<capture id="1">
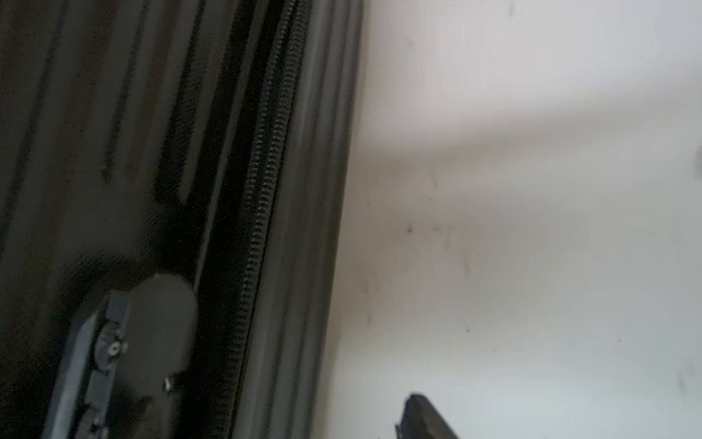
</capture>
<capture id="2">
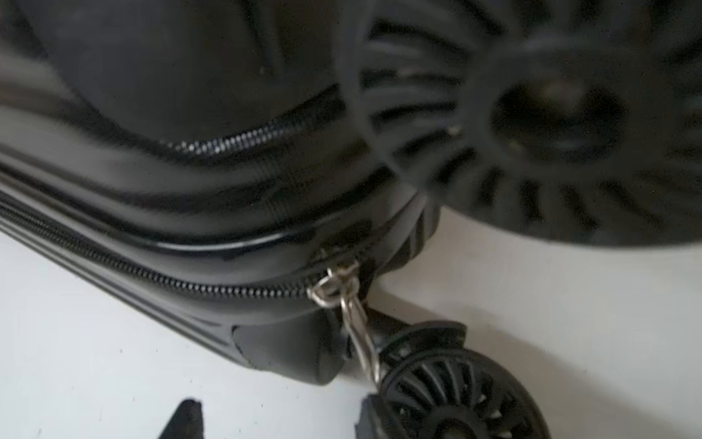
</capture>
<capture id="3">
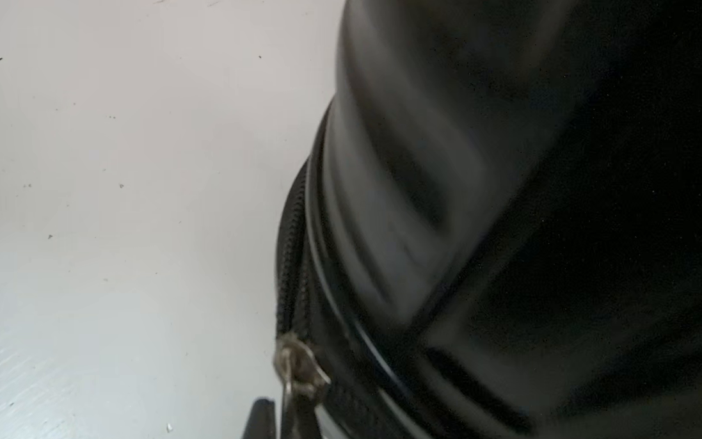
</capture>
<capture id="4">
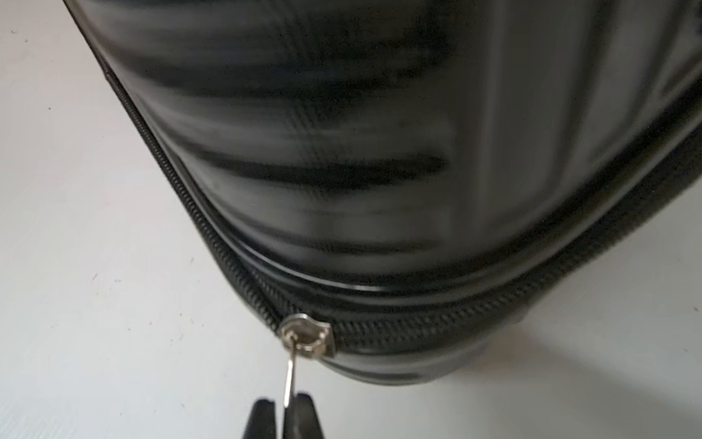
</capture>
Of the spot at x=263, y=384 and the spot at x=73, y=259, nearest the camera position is the spot at x=263, y=384.
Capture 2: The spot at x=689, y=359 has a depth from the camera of 0.197 metres.
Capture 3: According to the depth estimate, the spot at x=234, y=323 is 0.203 metres from the camera.
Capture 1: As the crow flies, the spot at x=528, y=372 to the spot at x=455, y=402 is 0.031 metres.
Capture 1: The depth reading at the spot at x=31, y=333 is 0.081 metres.
